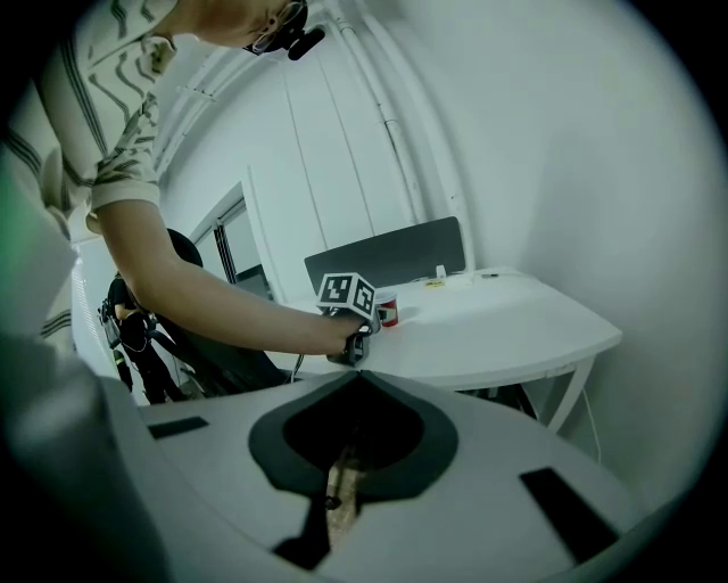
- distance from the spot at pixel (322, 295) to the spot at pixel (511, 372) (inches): 12.9
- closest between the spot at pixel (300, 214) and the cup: cup
